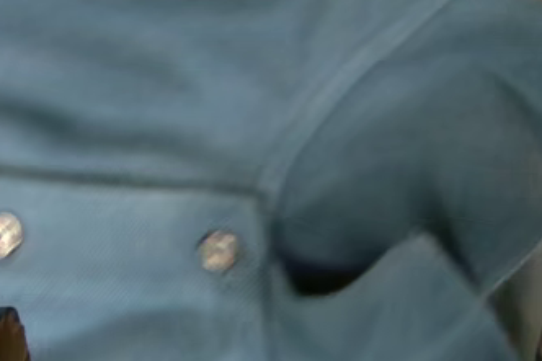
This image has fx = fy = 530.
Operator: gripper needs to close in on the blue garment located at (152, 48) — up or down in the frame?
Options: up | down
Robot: up
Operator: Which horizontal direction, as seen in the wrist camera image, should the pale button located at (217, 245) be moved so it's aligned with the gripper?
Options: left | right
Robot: right
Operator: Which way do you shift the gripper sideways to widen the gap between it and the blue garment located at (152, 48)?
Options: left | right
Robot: right
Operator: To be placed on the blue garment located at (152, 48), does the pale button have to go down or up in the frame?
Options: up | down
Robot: up
